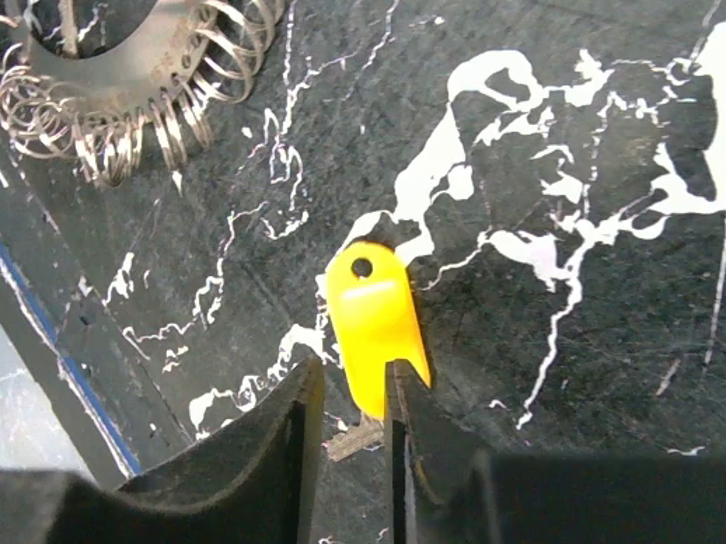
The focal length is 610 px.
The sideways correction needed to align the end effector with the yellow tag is 0.5 cm to the right.
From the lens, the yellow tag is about 16.0 cm away.
